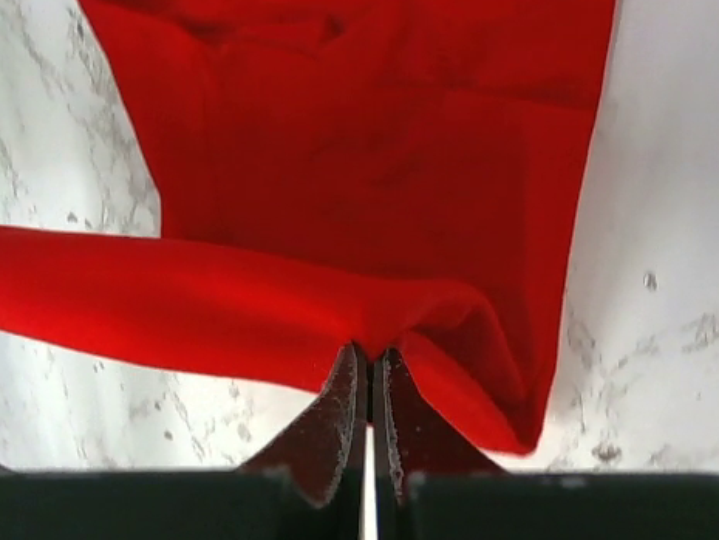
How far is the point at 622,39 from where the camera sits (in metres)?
0.220

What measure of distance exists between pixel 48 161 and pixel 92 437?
0.249 metres

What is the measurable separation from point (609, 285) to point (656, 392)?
4.9cm

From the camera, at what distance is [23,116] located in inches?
18.50

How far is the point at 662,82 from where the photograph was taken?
21.6 centimetres

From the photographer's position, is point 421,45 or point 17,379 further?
point 17,379

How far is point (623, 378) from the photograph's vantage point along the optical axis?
25.4cm

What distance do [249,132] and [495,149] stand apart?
0.138 metres

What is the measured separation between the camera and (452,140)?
0.867 feet

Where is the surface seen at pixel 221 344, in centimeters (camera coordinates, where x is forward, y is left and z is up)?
(20.9, 4.7, -2.5)

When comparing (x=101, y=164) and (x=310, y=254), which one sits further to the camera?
(x=101, y=164)

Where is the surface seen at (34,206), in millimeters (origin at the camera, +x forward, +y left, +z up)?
(499, 264, 52)

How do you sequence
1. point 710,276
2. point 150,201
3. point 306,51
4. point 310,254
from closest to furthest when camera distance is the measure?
1. point 710,276
2. point 306,51
3. point 310,254
4. point 150,201

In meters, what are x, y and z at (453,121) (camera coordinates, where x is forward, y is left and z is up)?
(0.262, -0.041, 0.064)

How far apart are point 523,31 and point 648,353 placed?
140 mm

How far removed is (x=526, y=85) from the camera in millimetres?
242

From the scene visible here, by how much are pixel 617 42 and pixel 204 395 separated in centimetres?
34.4

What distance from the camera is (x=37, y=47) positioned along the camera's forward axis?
1.428 ft

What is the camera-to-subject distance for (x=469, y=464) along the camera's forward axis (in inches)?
3.08

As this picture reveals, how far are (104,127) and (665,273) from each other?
35.9cm

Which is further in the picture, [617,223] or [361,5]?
[361,5]

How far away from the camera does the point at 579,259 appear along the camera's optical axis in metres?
0.252

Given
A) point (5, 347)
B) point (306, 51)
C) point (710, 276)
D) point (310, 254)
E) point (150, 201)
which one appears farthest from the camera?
point (5, 347)
